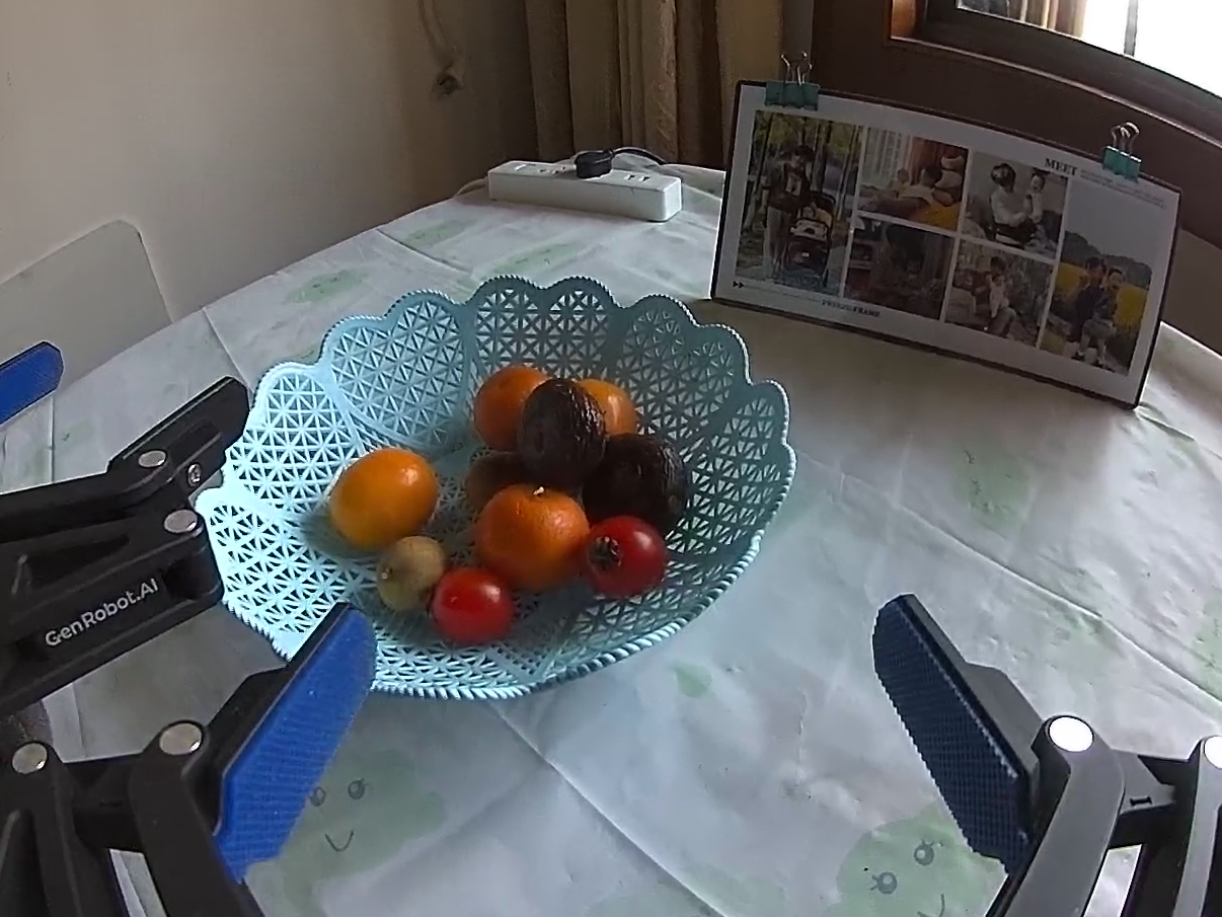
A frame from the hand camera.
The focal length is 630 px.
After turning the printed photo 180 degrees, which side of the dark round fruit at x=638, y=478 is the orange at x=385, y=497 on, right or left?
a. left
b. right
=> b
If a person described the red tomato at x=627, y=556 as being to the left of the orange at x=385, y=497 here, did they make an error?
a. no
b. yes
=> b
